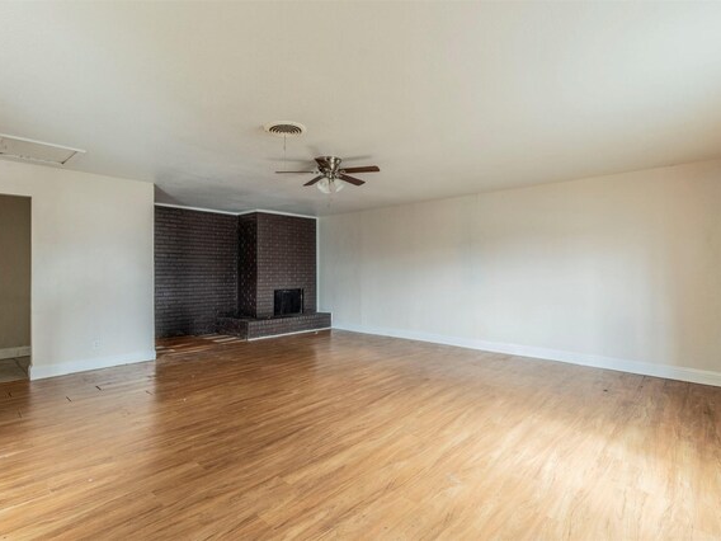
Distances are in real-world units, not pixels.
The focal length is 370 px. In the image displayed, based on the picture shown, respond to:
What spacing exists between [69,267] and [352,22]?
15.5 ft

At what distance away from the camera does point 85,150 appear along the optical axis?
378 centimetres

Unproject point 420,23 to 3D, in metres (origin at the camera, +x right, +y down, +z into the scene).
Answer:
(0.30, -1.21, 1.83)

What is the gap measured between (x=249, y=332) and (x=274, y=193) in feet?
8.70

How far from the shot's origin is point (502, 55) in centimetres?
212

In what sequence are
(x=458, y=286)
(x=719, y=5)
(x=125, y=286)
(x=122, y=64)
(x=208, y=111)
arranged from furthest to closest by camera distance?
1. (x=458, y=286)
2. (x=125, y=286)
3. (x=208, y=111)
4. (x=122, y=64)
5. (x=719, y=5)

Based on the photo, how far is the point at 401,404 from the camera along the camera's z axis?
3.61 meters

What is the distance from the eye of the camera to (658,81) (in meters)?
2.45

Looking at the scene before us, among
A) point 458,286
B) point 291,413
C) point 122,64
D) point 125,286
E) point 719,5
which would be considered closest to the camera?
point 719,5

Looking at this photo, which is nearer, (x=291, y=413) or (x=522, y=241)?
(x=291, y=413)

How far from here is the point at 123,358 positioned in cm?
506

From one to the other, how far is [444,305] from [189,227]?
5.13 m

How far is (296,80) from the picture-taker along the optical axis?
2381 mm

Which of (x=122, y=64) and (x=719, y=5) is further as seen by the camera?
(x=122, y=64)

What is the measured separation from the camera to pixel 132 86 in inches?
97.3

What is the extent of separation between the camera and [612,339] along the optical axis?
4.87 metres

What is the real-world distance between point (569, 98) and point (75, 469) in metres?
4.19

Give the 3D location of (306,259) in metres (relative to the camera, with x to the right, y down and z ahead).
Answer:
(-1.22, -0.25, 8.46)

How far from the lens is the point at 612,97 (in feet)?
8.75

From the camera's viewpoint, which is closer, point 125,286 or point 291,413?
point 291,413

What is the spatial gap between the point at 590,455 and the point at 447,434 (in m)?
0.99

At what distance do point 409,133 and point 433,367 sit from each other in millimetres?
3051

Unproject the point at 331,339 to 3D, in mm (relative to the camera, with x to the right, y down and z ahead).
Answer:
(-532, 1291, 6967)
